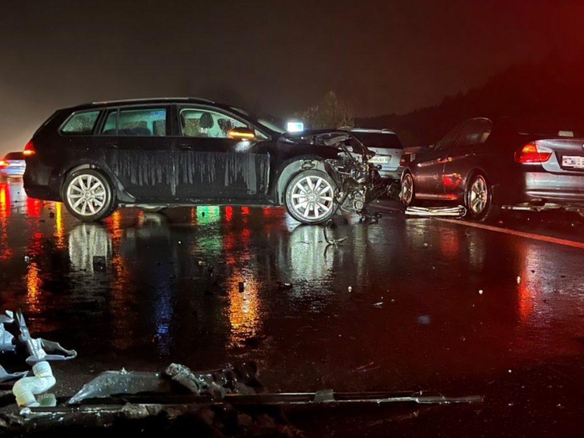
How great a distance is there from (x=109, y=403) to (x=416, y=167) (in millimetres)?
9900

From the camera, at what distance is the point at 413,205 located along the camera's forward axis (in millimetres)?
12554

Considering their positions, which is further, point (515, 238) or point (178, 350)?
point (515, 238)

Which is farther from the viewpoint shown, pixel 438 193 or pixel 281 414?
pixel 438 193

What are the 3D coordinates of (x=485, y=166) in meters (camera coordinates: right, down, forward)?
(2.97, -0.80, 9.28)

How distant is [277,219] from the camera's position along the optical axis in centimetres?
1022

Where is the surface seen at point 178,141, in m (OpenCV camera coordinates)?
(-1.69, -1.16, 8.96)

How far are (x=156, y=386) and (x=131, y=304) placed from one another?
64.8 inches

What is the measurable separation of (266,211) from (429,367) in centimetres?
859

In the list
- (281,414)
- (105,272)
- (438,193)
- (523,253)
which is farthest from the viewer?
(438,193)

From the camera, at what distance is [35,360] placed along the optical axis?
319 centimetres

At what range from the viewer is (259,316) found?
422cm

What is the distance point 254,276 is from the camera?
18.0 feet

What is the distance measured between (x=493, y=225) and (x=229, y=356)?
256 inches

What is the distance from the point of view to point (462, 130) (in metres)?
10.6

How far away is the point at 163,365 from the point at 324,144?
7.13m

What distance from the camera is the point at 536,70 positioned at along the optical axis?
68.9 m

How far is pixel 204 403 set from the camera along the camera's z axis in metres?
2.73

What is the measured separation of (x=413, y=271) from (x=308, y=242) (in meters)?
1.97

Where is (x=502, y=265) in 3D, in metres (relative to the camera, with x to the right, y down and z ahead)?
(2.07, 0.46, 5.94)

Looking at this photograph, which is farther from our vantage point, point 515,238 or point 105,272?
point 515,238

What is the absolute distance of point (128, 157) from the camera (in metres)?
9.01

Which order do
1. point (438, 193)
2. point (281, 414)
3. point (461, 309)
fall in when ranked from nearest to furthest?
1. point (281, 414)
2. point (461, 309)
3. point (438, 193)
